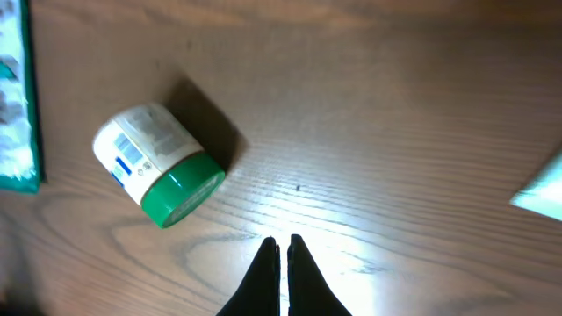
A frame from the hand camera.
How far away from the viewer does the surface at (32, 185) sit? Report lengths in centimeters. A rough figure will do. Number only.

32

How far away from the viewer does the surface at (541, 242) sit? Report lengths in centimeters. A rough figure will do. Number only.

19

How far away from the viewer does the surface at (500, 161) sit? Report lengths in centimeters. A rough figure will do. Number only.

19

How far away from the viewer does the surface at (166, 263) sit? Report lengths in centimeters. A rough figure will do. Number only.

29

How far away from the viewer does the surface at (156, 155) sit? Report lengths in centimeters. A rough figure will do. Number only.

20

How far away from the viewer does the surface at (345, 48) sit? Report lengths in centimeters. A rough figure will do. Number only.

21

